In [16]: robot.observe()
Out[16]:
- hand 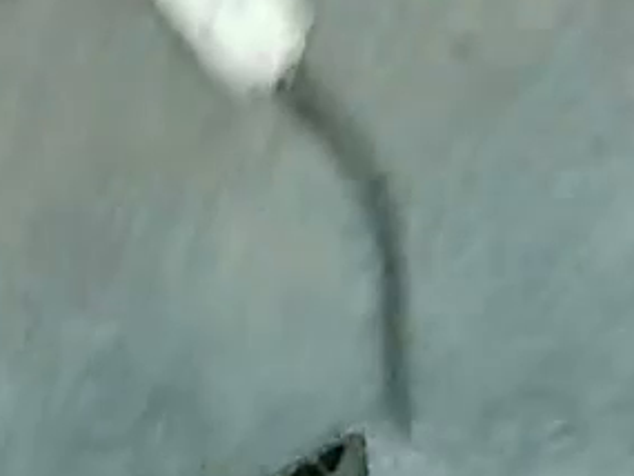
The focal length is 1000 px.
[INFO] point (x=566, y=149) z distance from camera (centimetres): 26.1
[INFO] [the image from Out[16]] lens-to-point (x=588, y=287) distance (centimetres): 24.5
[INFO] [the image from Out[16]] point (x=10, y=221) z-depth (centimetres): 33.8
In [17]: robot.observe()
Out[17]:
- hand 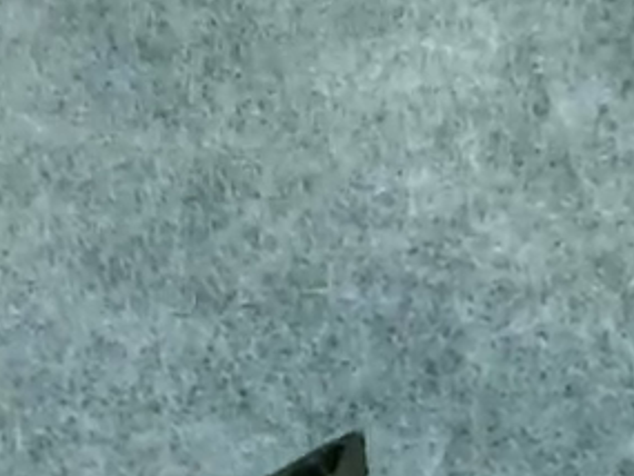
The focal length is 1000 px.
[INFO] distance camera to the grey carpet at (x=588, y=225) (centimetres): 14.8
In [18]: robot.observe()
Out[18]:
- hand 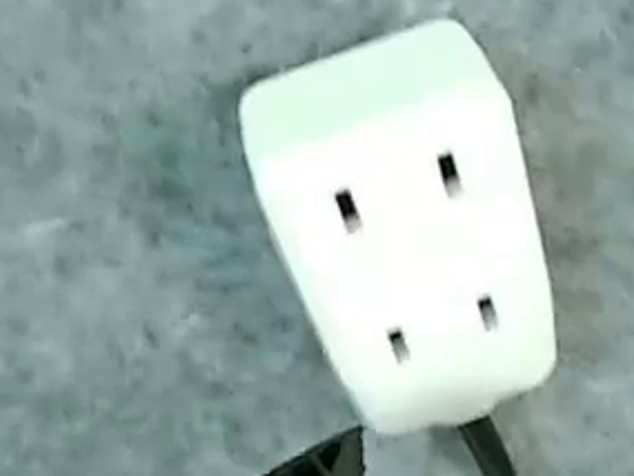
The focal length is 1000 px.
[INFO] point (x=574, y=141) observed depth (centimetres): 13.6
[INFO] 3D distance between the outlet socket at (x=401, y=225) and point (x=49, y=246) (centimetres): 4.8
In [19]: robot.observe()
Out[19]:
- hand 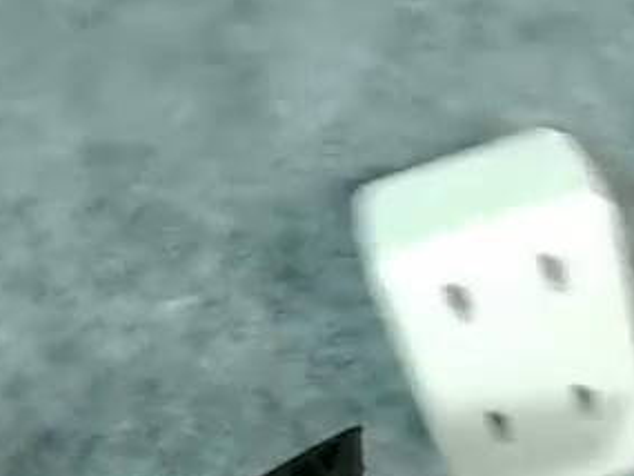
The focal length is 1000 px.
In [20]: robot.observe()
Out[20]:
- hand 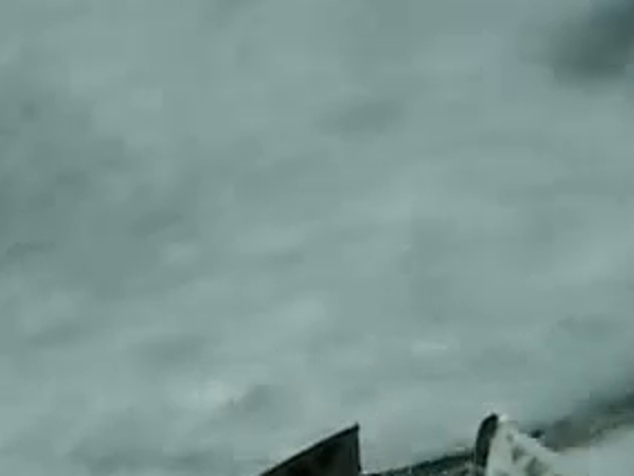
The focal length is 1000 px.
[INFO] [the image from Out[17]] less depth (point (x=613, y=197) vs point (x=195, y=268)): point (x=613, y=197)
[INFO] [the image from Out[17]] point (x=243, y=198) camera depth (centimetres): 17.1
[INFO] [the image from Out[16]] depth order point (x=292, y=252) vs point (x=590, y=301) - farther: point (x=292, y=252)
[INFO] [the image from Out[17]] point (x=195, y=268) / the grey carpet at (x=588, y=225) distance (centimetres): 6.5
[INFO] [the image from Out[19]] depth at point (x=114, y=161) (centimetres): 13.2
